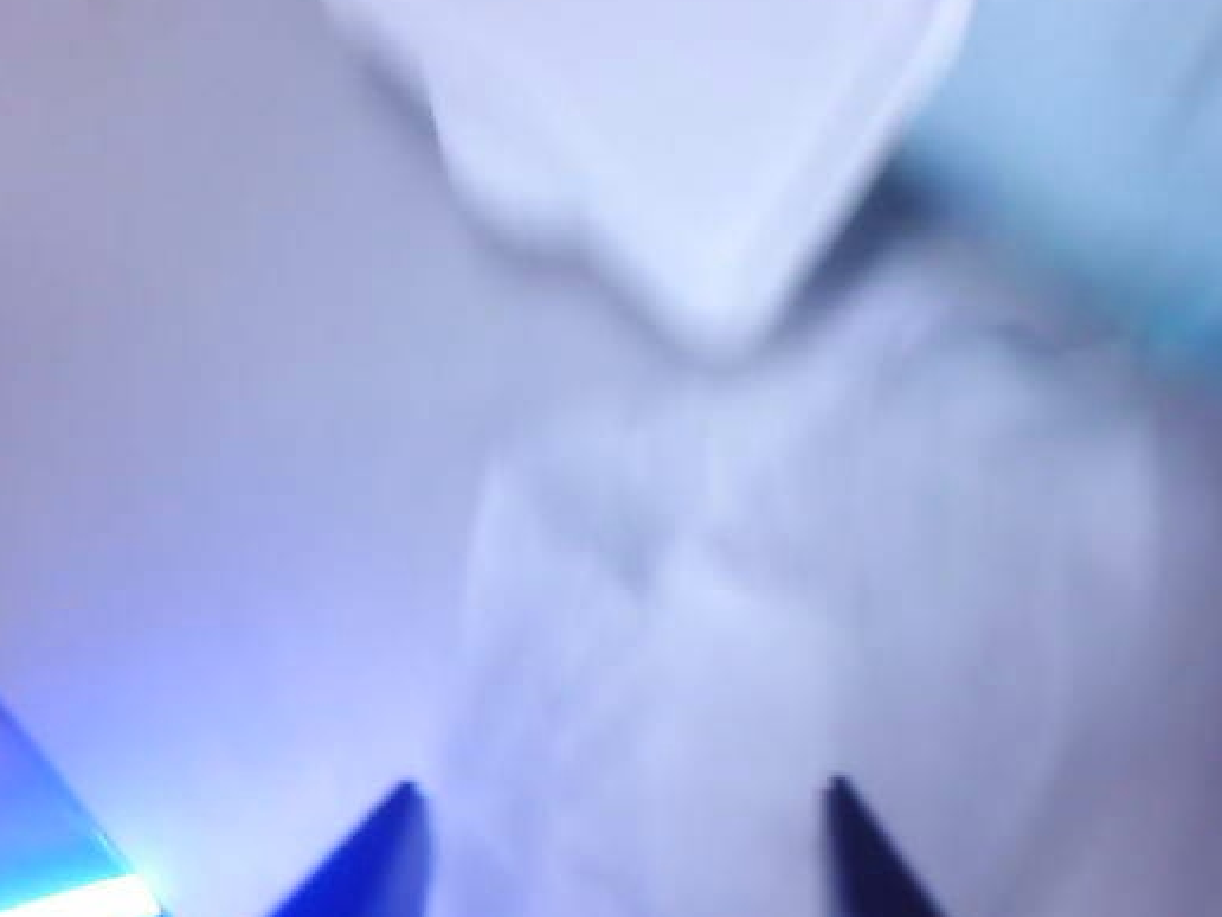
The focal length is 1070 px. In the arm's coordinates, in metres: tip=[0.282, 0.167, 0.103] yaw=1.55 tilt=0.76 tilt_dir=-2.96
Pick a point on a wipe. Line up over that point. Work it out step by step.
Wipe: at (737, 595)
Going straight down, the gripper lands at: (768, 704)
Gap right in the picture ≈ -0.004 m
Gap up in the picture ≈ 0.017 m
Picture right, in the arm's axes = (cos(yaw), sin(yaw)) = (cos(1.55), sin(1.55)) = (0.021, 1.000)
Picture up, in the arm's axes = (-sin(yaw), cos(yaw)) = (-1.000, 0.021)
Move = gap right × picture right + gap up × picture up = -0.004 × (0.021, 1.000) + 0.017 × (-1.000, 0.021) = (-0.017, -0.004) m
New position = tip + move = (0.282, 0.167) + (-0.017, -0.004) = (0.265, 0.163) m
Distance to move = √((-0.017)² + (-0.004)²) = 0.017 m
Lined up to begin with (within 0.02 m)? 0.017 < 0.02, so yes
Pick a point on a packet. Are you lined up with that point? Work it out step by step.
Packet: at (1190, 167)
Going straight down, the gripper lands at: (768, 704)
Gap right in the picture ≈ 0.058 m
Gap up in the picture ≈ 0.068 m
Picture right, in the arm's axes = (cos(yaw), sin(yaw)) = (cos(1.55), sin(1.55)) = (0.021, 1.000)
Picture up, in the arm's axes = (-sin(yaw), cos(yaw)) = (-1.000, 0.021)
Move = gap right × picture right + gap up × picture up = 0.058 × (0.021, 1.000) + 0.068 × (-1.000, 0.021) = (-0.067, 0.059) m
New position = tip + move = (0.282, 0.167) + (-0.067, 0.059) = (0.215, 0.226) m
Distance to move = √((-0.067)² + 0.059²) = 0.089 m
Lined up (within 0.02 m)? 0.089 ≥ 0.02, so no
